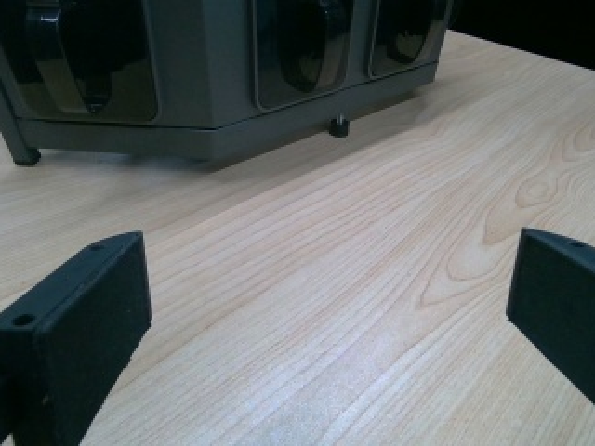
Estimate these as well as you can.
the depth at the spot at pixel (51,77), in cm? Close to 19.4 centimeters.
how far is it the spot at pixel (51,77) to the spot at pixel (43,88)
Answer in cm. approx 3.4 centimeters
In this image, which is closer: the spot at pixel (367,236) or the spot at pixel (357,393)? It looks like the spot at pixel (357,393) is nearer.
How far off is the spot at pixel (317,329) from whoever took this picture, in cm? About 17.6 centimeters.
